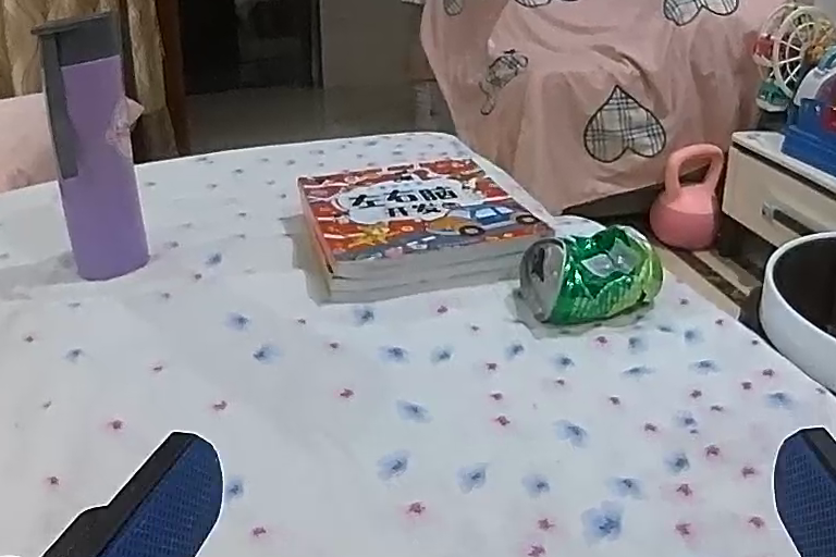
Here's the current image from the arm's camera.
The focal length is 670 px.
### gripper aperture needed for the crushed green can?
around 0.092 m

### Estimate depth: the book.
around 0.477 m

